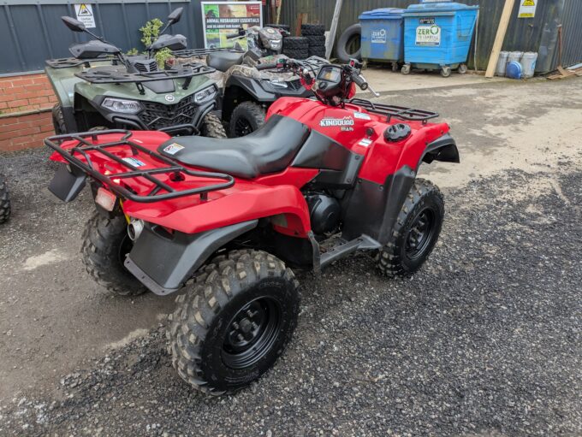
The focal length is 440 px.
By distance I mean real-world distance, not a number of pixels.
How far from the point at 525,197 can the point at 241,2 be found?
23.3ft

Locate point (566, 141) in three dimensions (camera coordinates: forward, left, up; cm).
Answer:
(637, -402, 113)

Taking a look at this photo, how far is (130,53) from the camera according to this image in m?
7.19

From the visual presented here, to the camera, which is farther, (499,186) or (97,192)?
(499,186)

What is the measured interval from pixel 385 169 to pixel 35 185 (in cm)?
411

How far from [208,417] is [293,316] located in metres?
0.66

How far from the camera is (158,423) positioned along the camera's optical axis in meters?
2.14

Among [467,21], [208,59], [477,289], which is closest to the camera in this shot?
[477,289]

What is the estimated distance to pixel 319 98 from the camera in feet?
9.52

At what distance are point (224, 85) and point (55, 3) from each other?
3.20 m

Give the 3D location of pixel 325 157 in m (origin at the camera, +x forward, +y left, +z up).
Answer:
(2.69, -0.21, 0.38)

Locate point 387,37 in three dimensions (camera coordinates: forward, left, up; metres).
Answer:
(11.48, -2.54, 4.78)

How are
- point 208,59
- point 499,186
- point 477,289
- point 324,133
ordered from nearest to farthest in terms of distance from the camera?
point 324,133, point 477,289, point 499,186, point 208,59

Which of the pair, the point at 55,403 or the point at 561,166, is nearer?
the point at 55,403

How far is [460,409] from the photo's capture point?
223cm

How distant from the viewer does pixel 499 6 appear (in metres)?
10.4

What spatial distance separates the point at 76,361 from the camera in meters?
2.52

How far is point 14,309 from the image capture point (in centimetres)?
296

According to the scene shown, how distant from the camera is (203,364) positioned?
2.02 meters

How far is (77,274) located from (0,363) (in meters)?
0.93

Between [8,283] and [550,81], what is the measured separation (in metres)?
11.5

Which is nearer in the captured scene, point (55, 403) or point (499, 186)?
point (55, 403)

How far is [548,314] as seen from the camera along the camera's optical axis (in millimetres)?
2939
